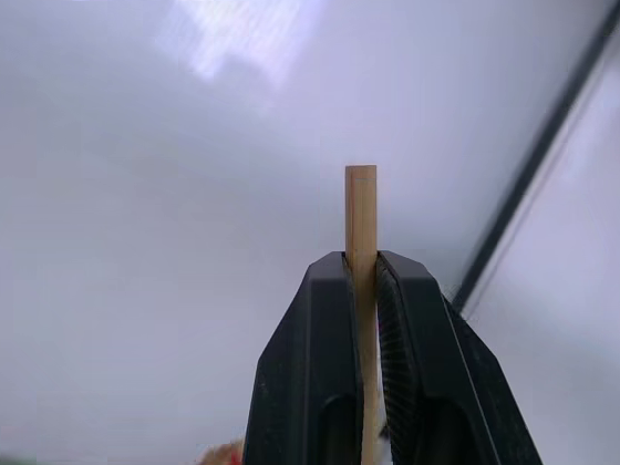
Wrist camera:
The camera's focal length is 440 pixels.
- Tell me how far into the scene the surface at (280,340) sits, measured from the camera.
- 6.9 centimeters
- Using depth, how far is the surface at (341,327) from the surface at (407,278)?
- 1.9 centimeters
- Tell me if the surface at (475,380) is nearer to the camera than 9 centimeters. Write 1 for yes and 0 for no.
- 1
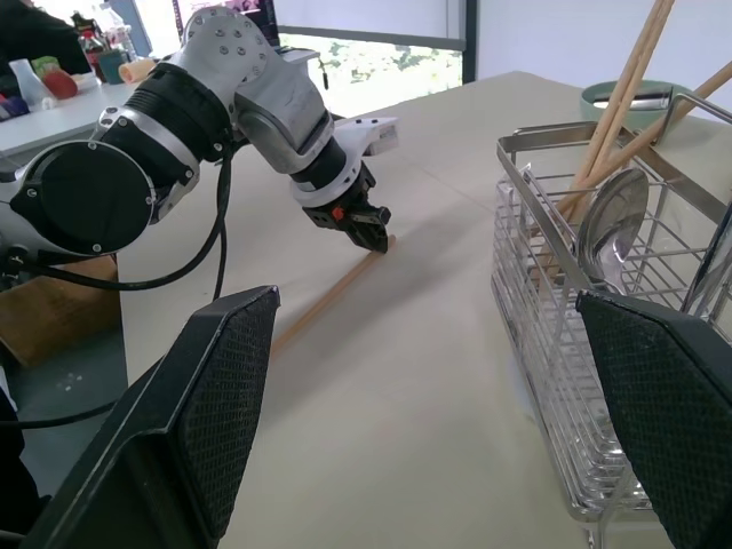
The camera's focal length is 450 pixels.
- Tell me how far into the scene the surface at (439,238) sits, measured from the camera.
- 46.8 centimeters
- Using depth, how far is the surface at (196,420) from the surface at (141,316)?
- 40.2 centimeters
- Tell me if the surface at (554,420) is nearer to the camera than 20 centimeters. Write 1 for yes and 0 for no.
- 0
